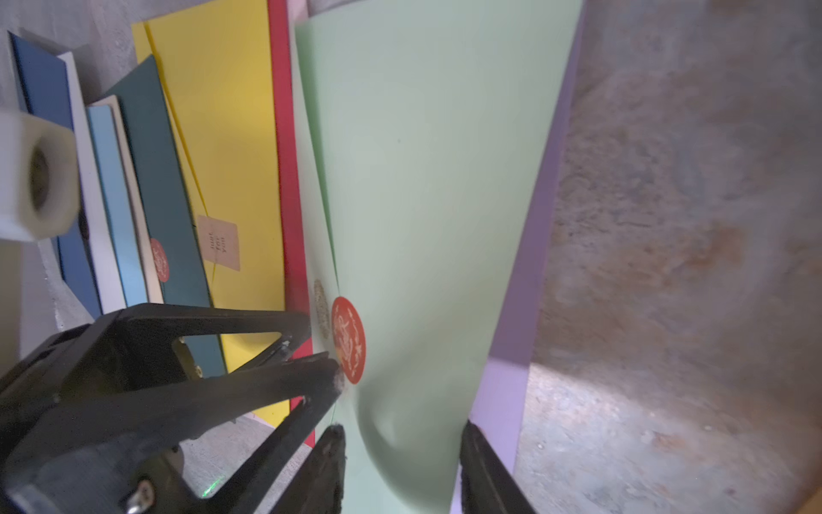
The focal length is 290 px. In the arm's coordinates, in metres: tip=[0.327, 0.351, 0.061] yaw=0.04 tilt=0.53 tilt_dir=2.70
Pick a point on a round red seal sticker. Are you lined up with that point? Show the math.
Round red seal sticker: at (349, 334)
Where the gripper would land: (443, 371)
Error right in the image ≈ -0.042 m
Error up in the image ≈ 0.013 m
Image right, in the arm's axes = (cos(yaw), sin(yaw)) = (cos(0.04), sin(0.04)) = (0.999, 0.040)
Image up, in the arm's axes = (-sin(yaw), cos(yaw)) = (-0.040, 0.999)
Move = error right · image right + error up · image up = -0.042 · (0.999, 0.040) + 0.013 · (-0.040, 0.999) = (-0.042, 0.011) m
Goal = tip + move = (0.327, 0.351) + (-0.042, 0.011) = (0.285, 0.362) m
Distance to move = √((-0.042)² + 0.011²) = 0.043 m
Lined up (within 0.02 m)? 0.043 ≥ 0.02, so no
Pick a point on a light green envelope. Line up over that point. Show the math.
Light green envelope: at (432, 81)
Where the gripper would land: (443, 371)
Error right in the image ≈ -0.001 m
Error up in the image ≈ 0.105 m
Image right, in the arm's axes = (cos(yaw), sin(yaw)) = (cos(0.04), sin(0.04)) = (0.999, 0.040)
Image up, in the arm's axes = (-sin(yaw), cos(yaw)) = (-0.040, 0.999)
Move = error right · image right + error up · image up = -0.001 · (0.999, 0.040) + 0.105 · (-0.040, 0.999) = (-0.005, 0.105) m
Goal = tip + move = (0.327, 0.351) + (-0.005, 0.105) = (0.322, 0.456) m
Distance to move = √((-0.005)² + 0.105²) = 0.105 m
Already lined up (within 0.02 m)? 0.105 ≥ 0.02, so no
